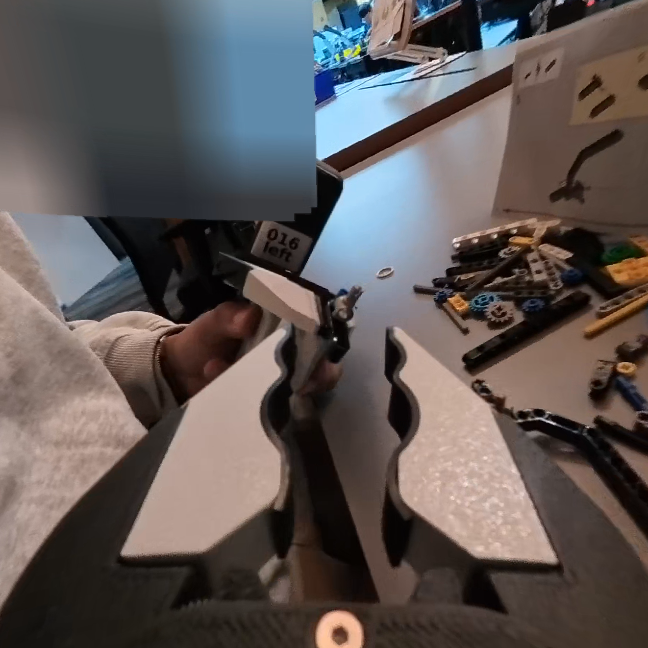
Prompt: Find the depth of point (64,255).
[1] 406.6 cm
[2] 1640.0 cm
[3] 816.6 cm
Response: 1

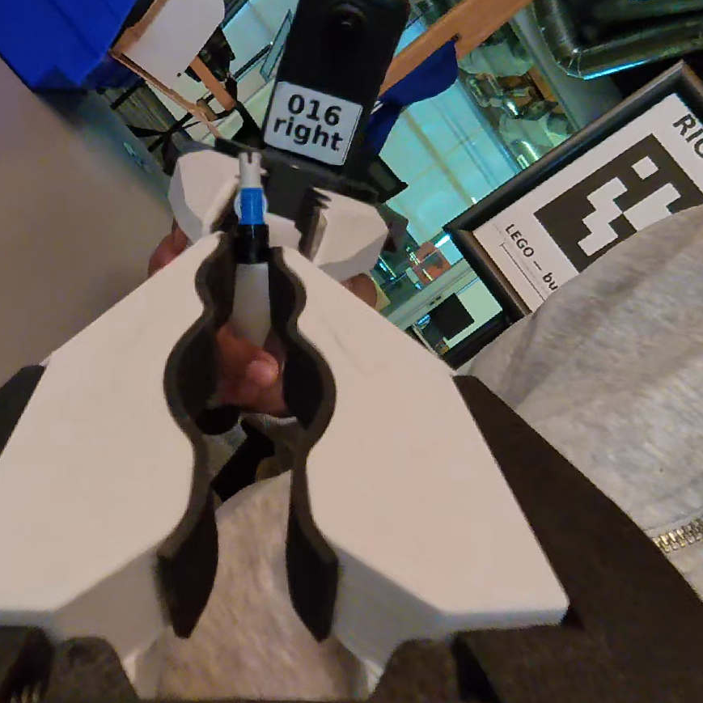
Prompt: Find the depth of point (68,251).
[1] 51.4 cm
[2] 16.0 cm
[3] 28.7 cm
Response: 3

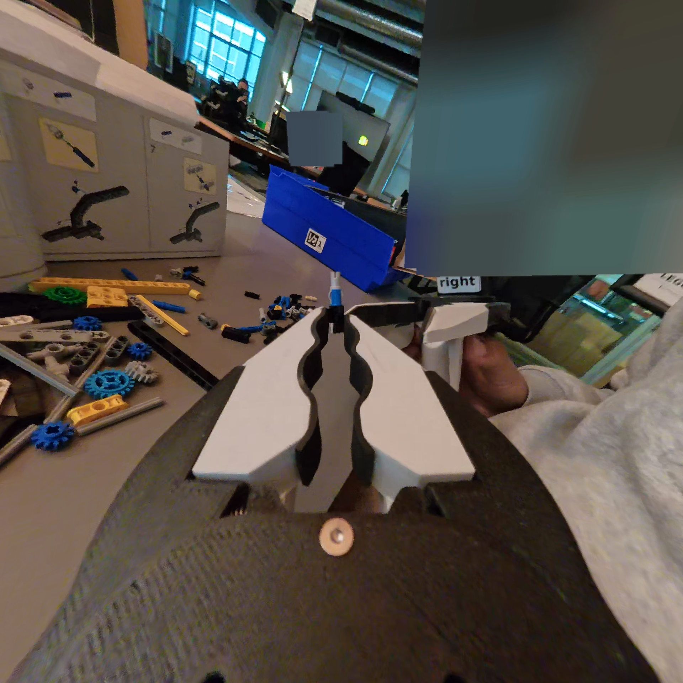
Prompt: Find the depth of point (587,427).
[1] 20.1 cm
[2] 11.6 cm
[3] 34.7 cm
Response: 1

